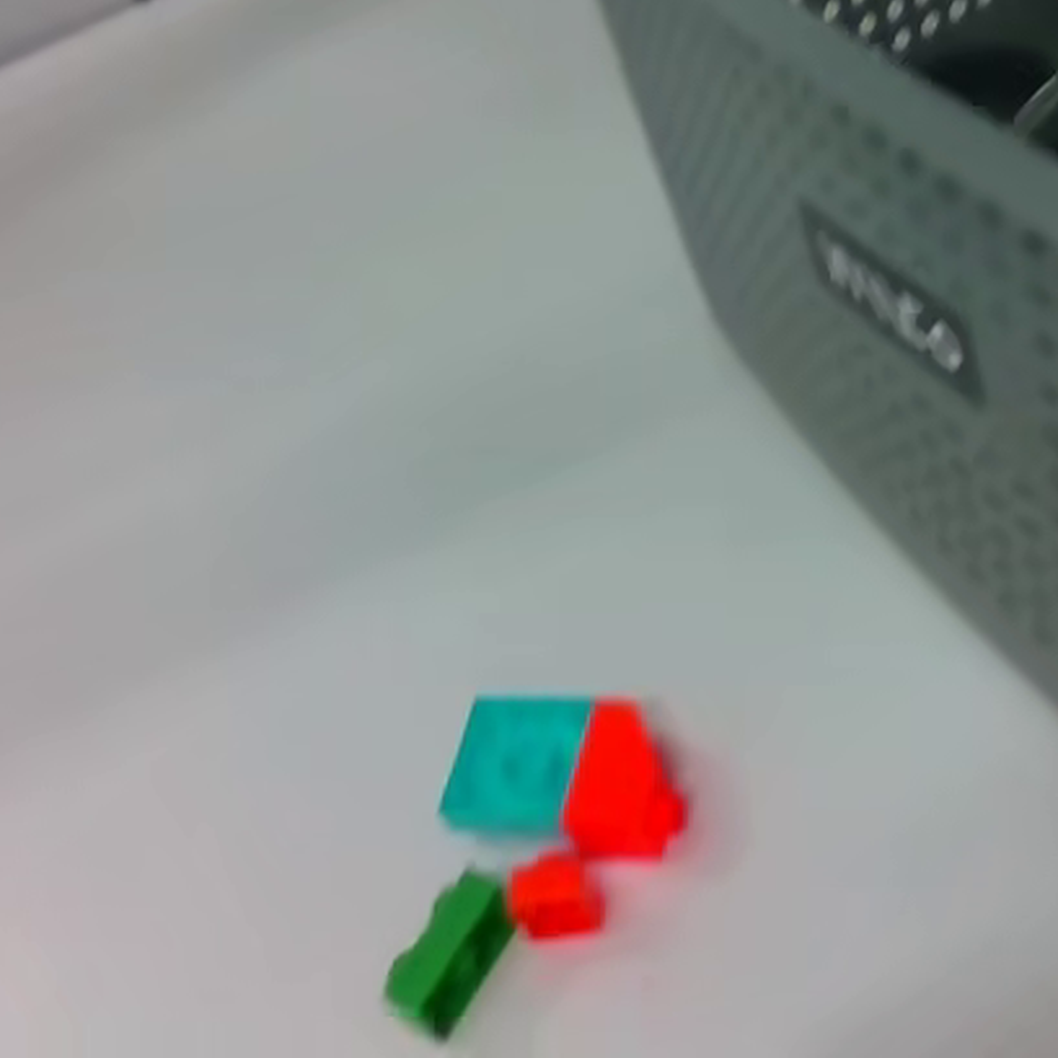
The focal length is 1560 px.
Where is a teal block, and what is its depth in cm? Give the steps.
Position in the image: (523, 741)
Endpoints: (494, 833), (532, 699)
Size in the image = √((532 − 494)² + (833 − 699)²) = 139 px
True size ≈ 3.2 cm
Distance = focal length × true size ÷ size in the image = 1560 × 3.2 ÷ 139 = 35.9 cm
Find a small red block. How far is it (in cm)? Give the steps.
Position in the image: (552, 896)
Endpoints: (507, 903), (596, 888)
Size in the image = √((596 − 507)² + (903 − 888)²) = 90 px
True size ≈ 1.8 cm
Distance = focal length × true size ÷ size in the image = 1560 × 1.8 ÷ 90 = 31.2 cm
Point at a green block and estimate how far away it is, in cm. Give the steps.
Position in the image: (438, 979)
Endpoints: (424, 931), (488, 975)
Size in the image = √((488 − 424)² + (975 − 931)²) = 78 px
True size ≈ 1.7 cm
Distance = focal length × true size ÷ size in the image = 1560 × 1.7 ÷ 78 = 34.0 cm
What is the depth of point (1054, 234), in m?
0.198
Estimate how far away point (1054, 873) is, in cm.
30.3
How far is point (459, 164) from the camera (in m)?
0.545
